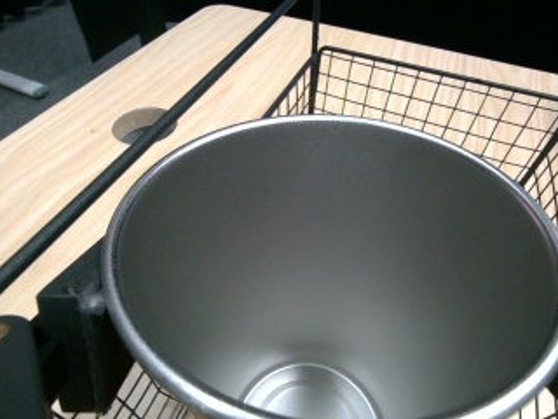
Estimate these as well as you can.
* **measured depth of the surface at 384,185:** 10.1cm
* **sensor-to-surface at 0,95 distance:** 148.1cm
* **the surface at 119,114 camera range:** 31.3cm
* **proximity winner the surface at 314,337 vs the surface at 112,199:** the surface at 314,337
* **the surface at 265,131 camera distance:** 9.9cm
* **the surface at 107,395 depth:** 6.2cm
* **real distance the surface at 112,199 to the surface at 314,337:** 17.8cm
